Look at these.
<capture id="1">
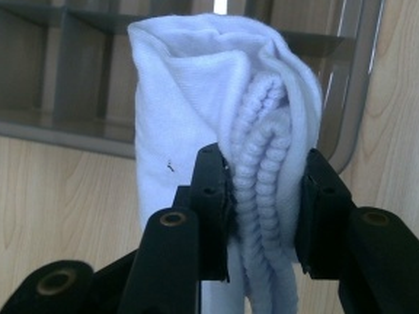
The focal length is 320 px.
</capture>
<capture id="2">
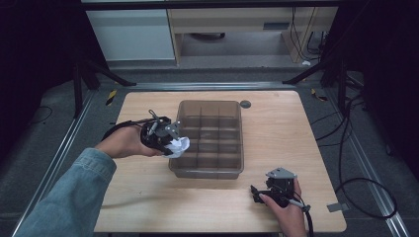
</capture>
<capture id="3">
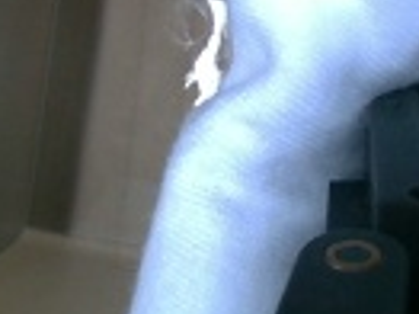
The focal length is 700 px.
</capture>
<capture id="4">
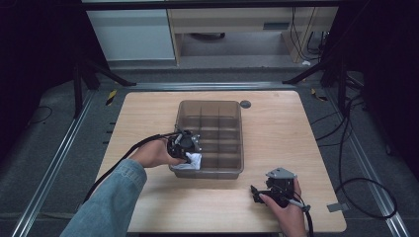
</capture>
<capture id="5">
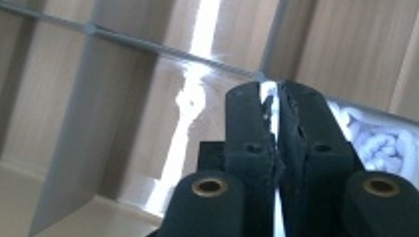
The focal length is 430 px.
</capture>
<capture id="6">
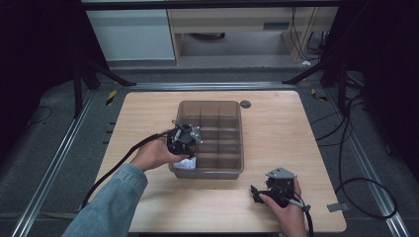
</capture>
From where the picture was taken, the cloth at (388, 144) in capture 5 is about 13.2 centimeters away.
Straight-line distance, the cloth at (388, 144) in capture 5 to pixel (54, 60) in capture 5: 14.6 centimeters.
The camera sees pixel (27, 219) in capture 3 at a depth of 17.3 centimeters.
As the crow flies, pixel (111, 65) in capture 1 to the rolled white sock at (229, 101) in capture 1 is 18.6 centimeters.
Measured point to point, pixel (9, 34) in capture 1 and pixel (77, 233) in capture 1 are 16.4 centimeters apart.
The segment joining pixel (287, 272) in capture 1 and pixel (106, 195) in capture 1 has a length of 20.3 centimeters.
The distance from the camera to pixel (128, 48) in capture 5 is 18.0 centimeters.
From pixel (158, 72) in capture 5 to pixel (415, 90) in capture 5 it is 10.5 centimeters.
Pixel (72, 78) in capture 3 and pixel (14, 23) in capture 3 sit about 2.2 centimeters from each other.
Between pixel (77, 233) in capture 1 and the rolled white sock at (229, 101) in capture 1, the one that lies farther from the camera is pixel (77, 233) in capture 1.
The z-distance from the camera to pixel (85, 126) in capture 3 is 16.6 centimeters.
